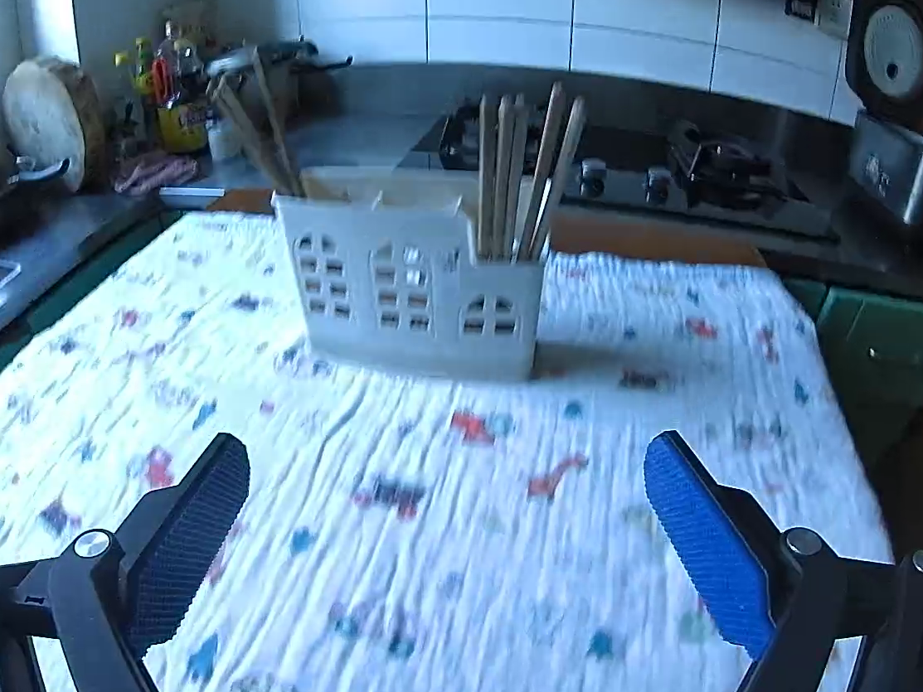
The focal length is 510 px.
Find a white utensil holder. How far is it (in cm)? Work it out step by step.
Pixel: (395, 288)
Edge pixels: (292, 265), (541, 281)
Size in pixels = √((541 - 292)² + (281 - 265)²) = 250 px
Physical size ≈ 18.3 cm
Distance from the camera = focal length · physical size / size in pixels = 510 · 18.3 / 250 = 37.3 cm
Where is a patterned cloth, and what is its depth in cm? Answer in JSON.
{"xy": [446, 602], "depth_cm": 24.4}
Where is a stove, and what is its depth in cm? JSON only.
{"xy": [695, 172], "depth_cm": 79.5}
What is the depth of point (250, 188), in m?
0.758
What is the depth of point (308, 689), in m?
0.197
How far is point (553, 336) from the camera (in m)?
0.437
